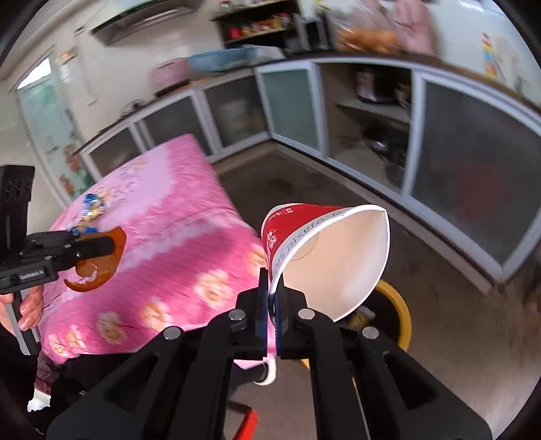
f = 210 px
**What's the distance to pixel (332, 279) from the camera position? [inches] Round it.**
about 6 in

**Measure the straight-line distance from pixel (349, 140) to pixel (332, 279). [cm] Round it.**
about 122 cm

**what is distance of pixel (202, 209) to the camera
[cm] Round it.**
about 35 cm

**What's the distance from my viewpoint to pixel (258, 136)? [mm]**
about 1570 mm

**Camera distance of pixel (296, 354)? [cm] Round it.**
about 7 cm

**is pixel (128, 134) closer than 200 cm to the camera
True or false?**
true

